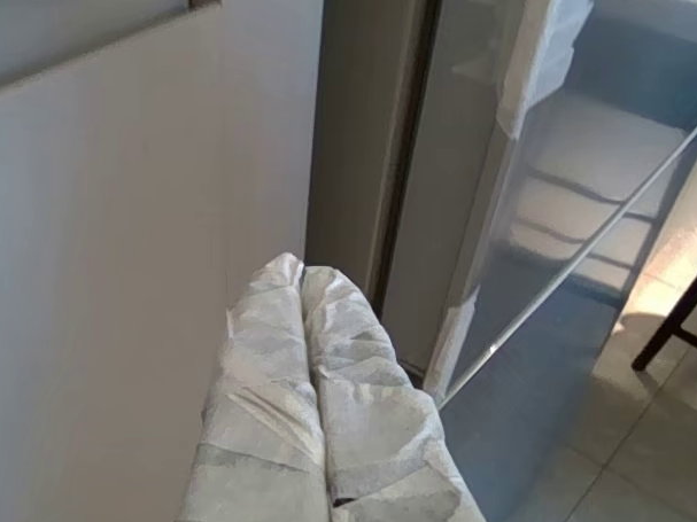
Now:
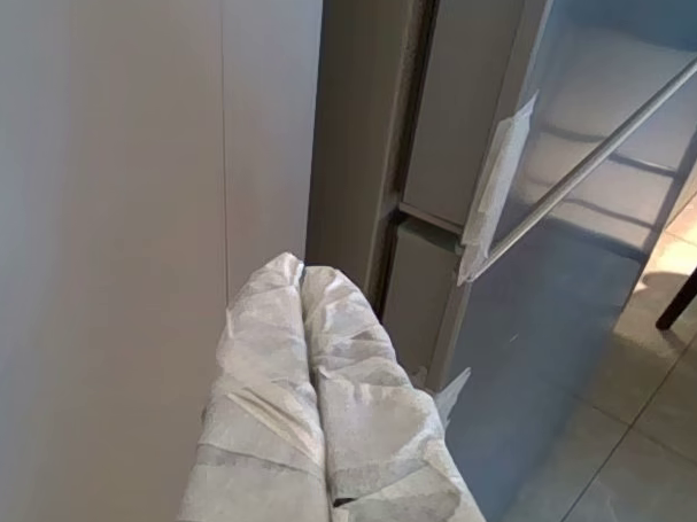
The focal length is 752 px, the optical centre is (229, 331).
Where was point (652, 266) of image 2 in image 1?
[630, 307]
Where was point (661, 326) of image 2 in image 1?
[637, 367]
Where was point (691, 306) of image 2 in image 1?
[665, 349]
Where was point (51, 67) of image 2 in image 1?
[88, 327]
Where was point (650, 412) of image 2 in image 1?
[623, 453]
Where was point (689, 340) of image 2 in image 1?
[663, 380]
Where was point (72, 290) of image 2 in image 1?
[100, 462]
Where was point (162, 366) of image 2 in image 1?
[169, 496]
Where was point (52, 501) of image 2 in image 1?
out of view
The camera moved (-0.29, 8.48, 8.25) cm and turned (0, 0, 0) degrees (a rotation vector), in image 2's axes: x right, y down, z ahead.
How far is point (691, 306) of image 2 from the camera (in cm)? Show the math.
Match in image 1: (665, 349)
Lens distortion: too large to triangulate
Depth by eye ~ 145.2 cm
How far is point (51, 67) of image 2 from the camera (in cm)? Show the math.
Match in image 1: (88, 327)
Lens distortion: small
Without the rotation = (88, 327) rotated by (0, 0, 0) degrees = (88, 327)
Parallax in y = 327 - 67 = 260 px
Pixels from centre = 327 - 331 = -4 px
Depth = (focal length * move down - pixels from centre * move ahead) / parallax = (752 * 8.48 - (-4) * 8.25) / 260 = (6376.96 - (-33)) / 260 = 6409.96 / 260 = 24.7 cm
